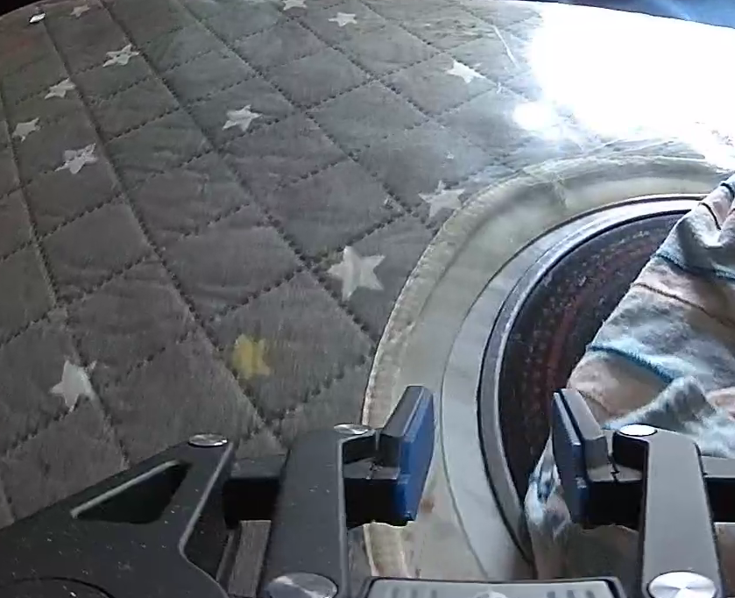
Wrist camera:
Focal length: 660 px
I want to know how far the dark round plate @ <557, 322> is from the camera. 261 millimetres.
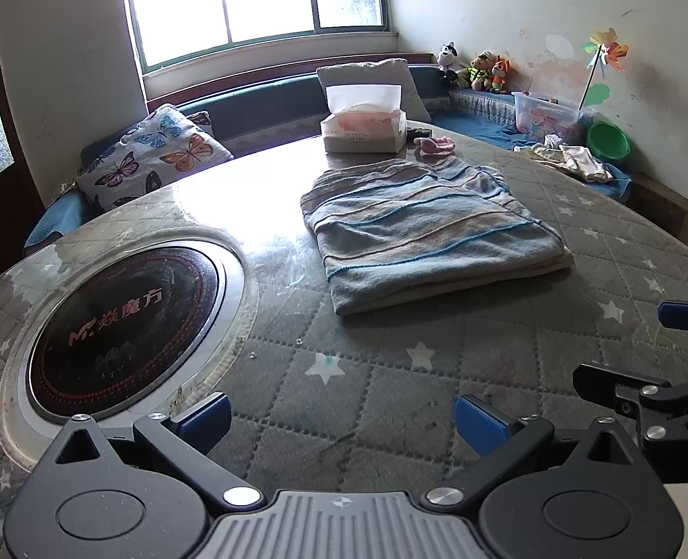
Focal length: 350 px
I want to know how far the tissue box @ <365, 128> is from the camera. 496 millimetres.
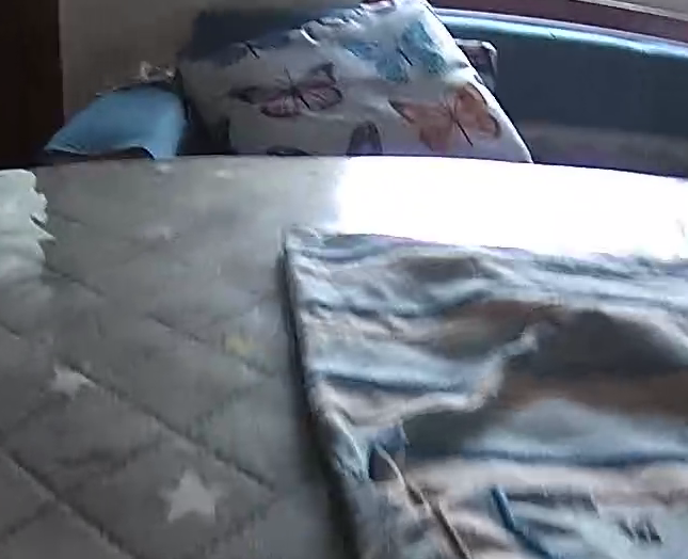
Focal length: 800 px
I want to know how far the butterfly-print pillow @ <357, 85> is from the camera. 1618 millimetres.
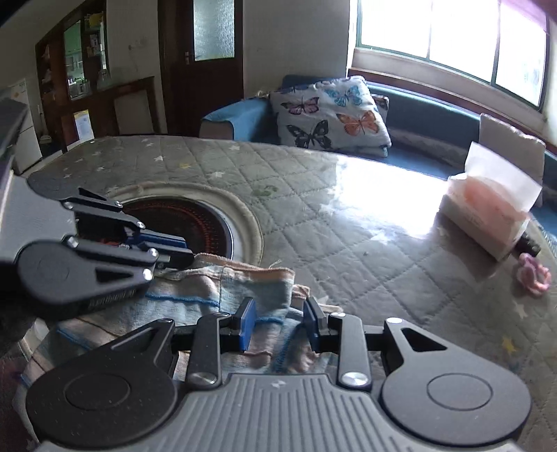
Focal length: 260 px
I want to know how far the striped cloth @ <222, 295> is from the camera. 172 millimetres.
